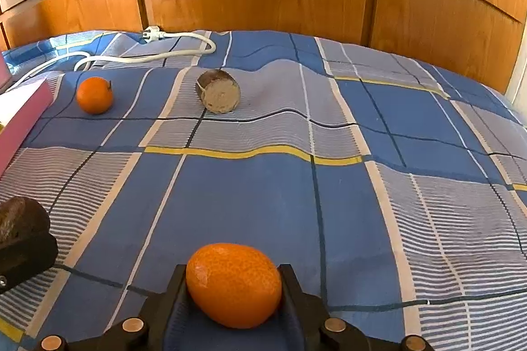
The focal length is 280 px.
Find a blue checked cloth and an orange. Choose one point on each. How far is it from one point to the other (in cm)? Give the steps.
Blue checked cloth: pixel (413, 203), depth ≈ 15.2 cm
Orange: pixel (232, 281), depth ≈ 9.6 cm
Difference across the image ≈ 11.9 cm
Depth difference = 15.2 − 9.6 = 5.6 cm
Distance = √(difference across the image² + depth difference²) = √(11.9² + 5.6²) = 13.2 cm
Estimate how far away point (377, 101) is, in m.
0.24
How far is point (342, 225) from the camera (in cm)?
14.3
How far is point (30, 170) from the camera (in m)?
0.19
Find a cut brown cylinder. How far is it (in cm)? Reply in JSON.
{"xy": [219, 93], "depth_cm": 22.1}
